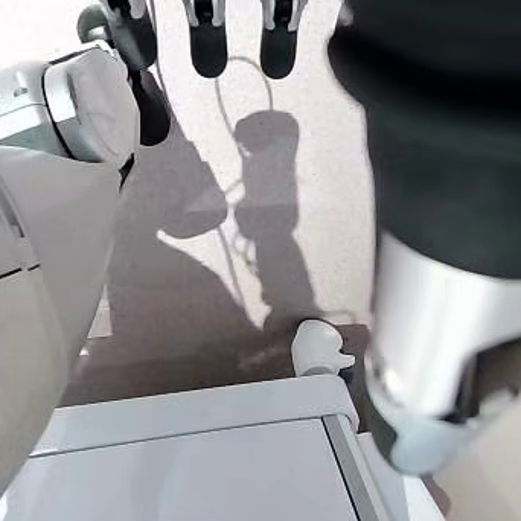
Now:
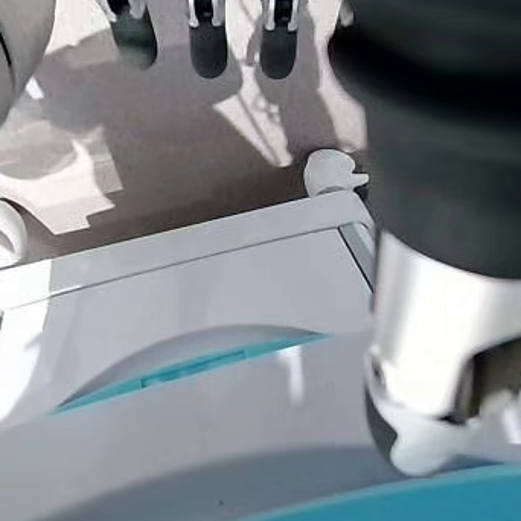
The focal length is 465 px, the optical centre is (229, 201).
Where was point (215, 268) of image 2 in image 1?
[195, 449]
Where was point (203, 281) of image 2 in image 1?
[181, 463]
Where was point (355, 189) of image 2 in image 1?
[341, 372]
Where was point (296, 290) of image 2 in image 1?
[275, 491]
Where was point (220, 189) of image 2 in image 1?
[209, 349]
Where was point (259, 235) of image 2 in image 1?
[244, 414]
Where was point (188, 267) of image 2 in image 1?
[168, 443]
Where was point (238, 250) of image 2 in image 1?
[221, 430]
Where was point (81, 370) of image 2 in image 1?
out of view
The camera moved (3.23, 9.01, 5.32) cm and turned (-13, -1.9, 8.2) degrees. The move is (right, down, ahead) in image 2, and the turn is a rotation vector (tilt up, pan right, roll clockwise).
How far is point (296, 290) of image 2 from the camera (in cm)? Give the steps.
Match in image 1: (275, 491)
Lens distortion: too large to triangulate
Depth ≈ 57.7 cm
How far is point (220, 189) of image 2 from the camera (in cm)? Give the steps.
Match in image 1: (209, 349)
Lens distortion: small
Corrected for the turn = (209, 349) rotated by (13, 1.9, -8.2) degrees = (238, 239)
Parallax in y = 239 − 189 = 50 px
Pixels from centre = 239 − 201 = 38 px
Depth = (focal length × move down − pixels from centre × move ahead) / parallax = (465 × 9.01 − 38 × 5.32) / 50 = (4189.65 − 202.16) / 50 = 3987.49 / 50 = 79.7 cm
